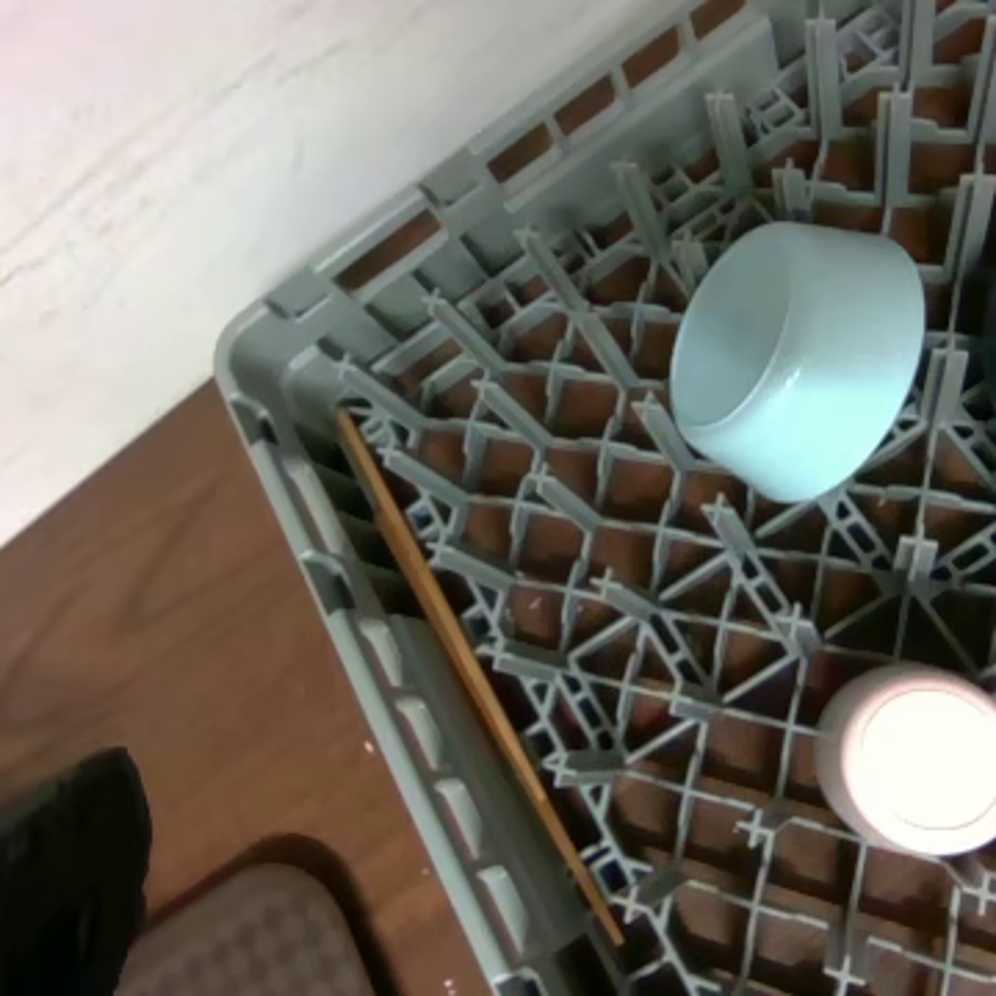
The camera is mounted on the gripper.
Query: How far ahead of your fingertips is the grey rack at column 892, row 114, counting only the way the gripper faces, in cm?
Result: 34.3
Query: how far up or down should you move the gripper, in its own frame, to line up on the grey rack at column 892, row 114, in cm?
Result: up 6.0
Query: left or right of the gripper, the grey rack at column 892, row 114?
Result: right
